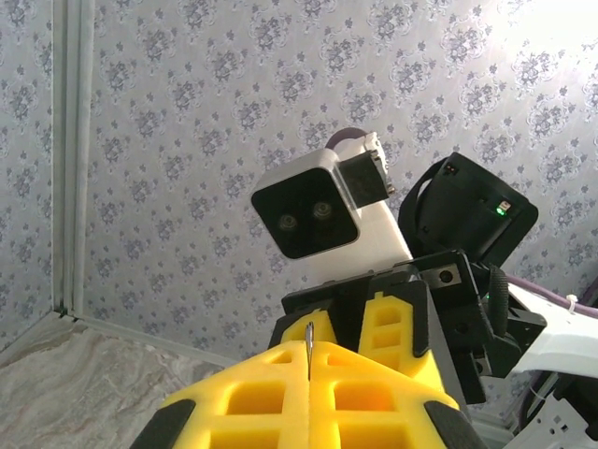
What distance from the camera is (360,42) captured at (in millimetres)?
562

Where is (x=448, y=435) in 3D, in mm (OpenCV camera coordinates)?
(22, 31, 54)

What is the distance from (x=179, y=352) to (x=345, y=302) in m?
0.68

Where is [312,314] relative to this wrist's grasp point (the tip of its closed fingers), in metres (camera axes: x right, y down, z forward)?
(0.003, 0.005, 0.071)

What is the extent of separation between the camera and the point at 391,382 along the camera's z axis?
70mm

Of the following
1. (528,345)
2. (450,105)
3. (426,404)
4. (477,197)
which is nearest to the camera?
(426,404)

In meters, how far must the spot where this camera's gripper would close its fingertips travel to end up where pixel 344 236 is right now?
0.08

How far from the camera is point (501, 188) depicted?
218 millimetres

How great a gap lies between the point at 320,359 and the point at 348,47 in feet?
1.90

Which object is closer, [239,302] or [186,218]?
[186,218]

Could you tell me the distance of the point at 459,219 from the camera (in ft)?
0.73

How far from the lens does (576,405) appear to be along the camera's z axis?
15.52 inches

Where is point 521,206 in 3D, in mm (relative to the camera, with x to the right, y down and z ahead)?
(133, -11, 221)

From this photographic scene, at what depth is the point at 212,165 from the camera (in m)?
0.66

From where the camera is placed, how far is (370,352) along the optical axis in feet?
0.41

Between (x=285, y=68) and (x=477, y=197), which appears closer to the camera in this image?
(x=477, y=197)

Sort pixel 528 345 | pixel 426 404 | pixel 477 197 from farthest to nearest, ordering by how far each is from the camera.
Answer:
pixel 528 345, pixel 477 197, pixel 426 404

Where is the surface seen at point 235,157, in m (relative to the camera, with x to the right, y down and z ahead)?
(-0.120, -0.120, 0.653)

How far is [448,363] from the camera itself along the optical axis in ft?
0.44

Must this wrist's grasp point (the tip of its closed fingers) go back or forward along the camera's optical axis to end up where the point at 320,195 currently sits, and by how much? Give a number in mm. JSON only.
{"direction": "forward", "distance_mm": 69}

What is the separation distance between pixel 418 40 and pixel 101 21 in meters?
0.50

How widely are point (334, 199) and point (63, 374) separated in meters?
0.70

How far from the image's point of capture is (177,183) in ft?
2.24

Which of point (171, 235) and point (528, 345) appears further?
point (171, 235)

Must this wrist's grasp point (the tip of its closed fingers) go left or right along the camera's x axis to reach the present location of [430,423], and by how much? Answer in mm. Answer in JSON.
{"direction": "right", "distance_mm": 19}

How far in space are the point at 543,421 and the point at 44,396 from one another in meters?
0.72

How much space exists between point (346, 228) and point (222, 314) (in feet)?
2.24
